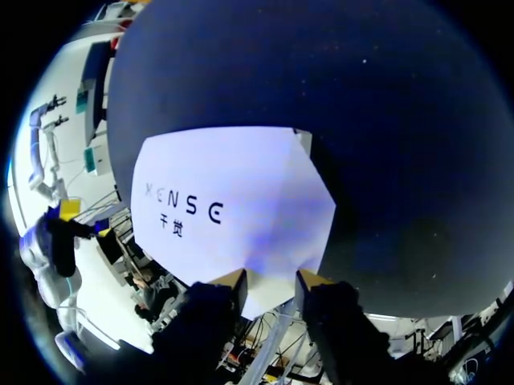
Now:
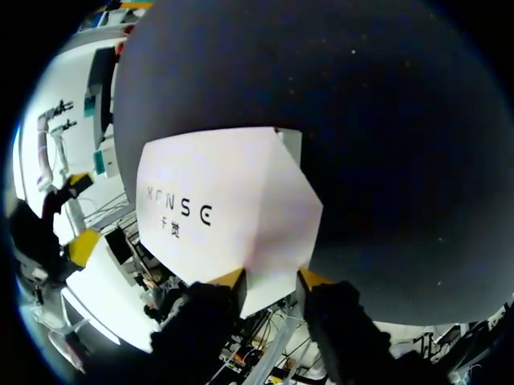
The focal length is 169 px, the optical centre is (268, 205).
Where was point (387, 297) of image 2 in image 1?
[386, 291]
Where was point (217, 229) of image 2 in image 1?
[227, 228]
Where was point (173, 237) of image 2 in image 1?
[174, 236]
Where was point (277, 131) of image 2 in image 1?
[295, 131]
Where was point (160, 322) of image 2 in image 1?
[151, 322]
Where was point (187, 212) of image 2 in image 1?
[193, 210]
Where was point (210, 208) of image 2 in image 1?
[221, 205]
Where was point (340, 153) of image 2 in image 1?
[348, 155]
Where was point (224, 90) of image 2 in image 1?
[233, 87]
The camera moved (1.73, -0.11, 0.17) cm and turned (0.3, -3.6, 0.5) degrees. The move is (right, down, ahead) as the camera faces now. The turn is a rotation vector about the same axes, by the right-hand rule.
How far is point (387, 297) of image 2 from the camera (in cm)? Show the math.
In image 1: (386, 291)
Lens distortion: too large to triangulate
Depth by eye ≈ 13.8 cm
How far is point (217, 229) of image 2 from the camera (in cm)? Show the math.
In image 1: (227, 228)
Lens distortion: small
With the camera's turn undone = (227, 228) rotated by (-0.3, 3.6, -0.5) degrees = (238, 229)
Disparity in x = 238 − 217 = 21 px
Pixels from centre = 238 − 268 = -30 px
Depth = (focal length × move right − pixels from centre × move ahead) ÷ disparity = (169 × 1.73 − (-30) × 0.17) ÷ 21 = (292.37 − (-5.1)) ÷ 21 = 297.47 ÷ 21 = 14.2 cm
